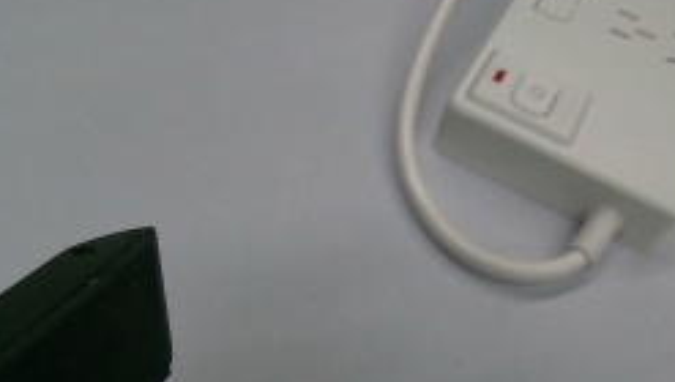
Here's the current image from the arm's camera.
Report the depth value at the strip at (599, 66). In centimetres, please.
The strip at (599, 66) sits about 20.8 cm away.
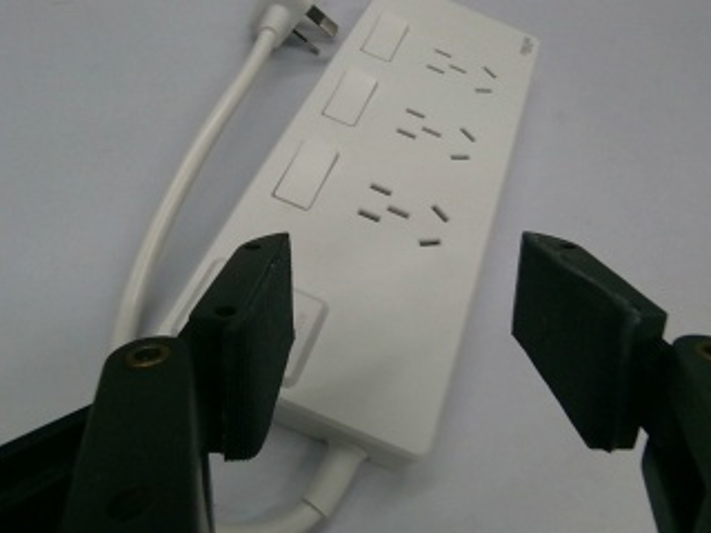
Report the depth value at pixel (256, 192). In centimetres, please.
Pixel (256, 192) sits about 16.6 cm away.
